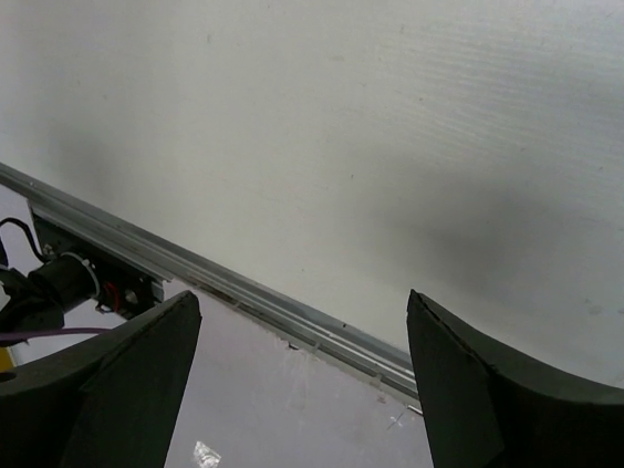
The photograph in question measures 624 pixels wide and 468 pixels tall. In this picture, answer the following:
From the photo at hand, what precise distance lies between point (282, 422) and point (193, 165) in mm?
302

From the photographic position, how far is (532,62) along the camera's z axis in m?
0.223

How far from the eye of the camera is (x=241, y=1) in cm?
29.2

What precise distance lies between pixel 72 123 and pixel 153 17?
174 mm

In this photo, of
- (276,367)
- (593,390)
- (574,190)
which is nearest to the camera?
(593,390)

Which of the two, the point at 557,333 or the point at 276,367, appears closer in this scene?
the point at 557,333

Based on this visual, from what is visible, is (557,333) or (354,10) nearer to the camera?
(354,10)

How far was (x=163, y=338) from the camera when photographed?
0.114 metres

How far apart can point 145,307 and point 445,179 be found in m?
0.394

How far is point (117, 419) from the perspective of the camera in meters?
0.088

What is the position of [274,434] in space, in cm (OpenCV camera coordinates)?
(-4.4, 23.9, 50.7)

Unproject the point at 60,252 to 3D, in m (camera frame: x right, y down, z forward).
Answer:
(-0.321, 0.024, 0.555)

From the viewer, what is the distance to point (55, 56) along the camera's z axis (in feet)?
1.356

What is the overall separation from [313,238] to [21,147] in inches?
15.66

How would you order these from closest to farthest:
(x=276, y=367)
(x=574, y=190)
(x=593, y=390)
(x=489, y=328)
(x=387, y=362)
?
1. (x=593, y=390)
2. (x=574, y=190)
3. (x=489, y=328)
4. (x=387, y=362)
5. (x=276, y=367)

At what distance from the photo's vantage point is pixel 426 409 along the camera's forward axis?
120 mm

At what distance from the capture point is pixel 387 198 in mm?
300

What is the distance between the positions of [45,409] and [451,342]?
80 mm

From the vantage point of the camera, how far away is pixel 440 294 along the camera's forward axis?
31.2cm

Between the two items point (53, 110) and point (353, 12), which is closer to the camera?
point (353, 12)

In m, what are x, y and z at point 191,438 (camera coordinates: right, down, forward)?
(-0.179, 0.305, 0.633)

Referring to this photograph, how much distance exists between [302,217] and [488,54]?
17.4 cm

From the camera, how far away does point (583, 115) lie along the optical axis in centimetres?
22.1
